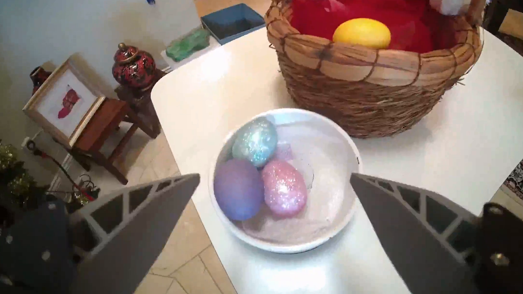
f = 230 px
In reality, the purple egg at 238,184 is 1.5in wide.
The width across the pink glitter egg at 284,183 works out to 1.4in.
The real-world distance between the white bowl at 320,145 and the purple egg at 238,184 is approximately 4.2in.
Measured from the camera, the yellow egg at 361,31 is 8.3in away.
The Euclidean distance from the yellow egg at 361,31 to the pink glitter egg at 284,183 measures 6.0in.
